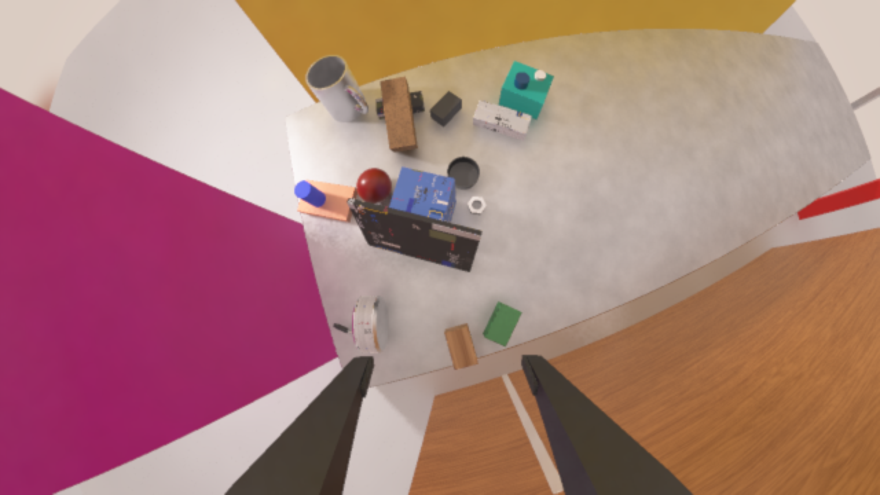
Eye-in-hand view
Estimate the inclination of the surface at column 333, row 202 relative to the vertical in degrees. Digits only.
89

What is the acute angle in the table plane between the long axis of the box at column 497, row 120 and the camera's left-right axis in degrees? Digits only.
19

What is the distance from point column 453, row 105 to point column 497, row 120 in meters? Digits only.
0.077

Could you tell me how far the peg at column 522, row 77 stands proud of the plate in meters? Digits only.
0.020

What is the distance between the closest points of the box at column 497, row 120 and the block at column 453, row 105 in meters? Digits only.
0.028

